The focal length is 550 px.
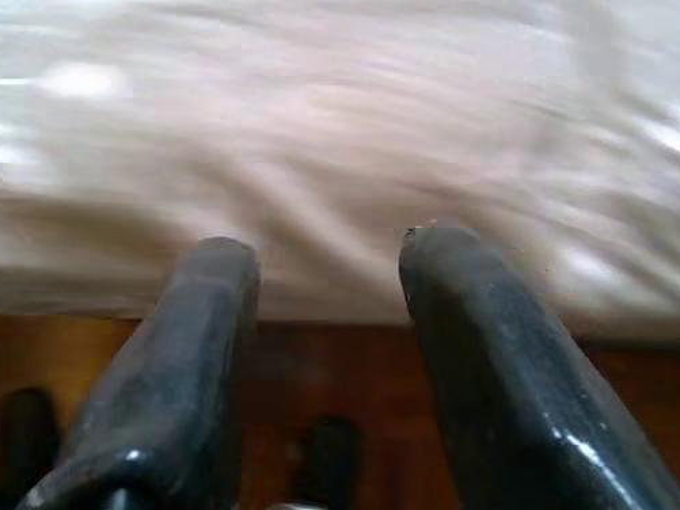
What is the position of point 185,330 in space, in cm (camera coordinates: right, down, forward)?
(-1.9, 0.9, 6.5)

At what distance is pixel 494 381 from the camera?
6.4 centimetres

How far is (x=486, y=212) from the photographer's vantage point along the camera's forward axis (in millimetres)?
259

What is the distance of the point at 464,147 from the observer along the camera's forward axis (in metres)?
0.249

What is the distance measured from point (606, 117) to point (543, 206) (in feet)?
0.160

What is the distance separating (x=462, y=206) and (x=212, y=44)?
140mm

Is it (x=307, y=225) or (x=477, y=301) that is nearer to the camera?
(x=477, y=301)

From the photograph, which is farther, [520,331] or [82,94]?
[82,94]

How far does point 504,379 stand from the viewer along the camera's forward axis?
0.063 meters

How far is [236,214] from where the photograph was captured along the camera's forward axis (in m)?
0.263

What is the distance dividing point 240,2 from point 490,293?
22.4 cm

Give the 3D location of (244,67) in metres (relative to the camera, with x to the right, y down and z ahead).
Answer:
(-0.044, -0.087, 0.245)

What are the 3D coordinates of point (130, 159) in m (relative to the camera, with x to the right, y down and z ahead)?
(-0.100, -0.046, 0.255)

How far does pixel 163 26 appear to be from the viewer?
0.807ft

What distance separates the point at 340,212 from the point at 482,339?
0.198m

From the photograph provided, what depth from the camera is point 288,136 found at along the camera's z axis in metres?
0.249

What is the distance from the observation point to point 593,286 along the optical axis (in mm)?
264

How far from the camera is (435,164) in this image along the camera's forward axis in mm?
251

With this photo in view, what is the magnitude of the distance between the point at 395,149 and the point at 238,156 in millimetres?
74

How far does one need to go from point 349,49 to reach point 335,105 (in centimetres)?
2.6
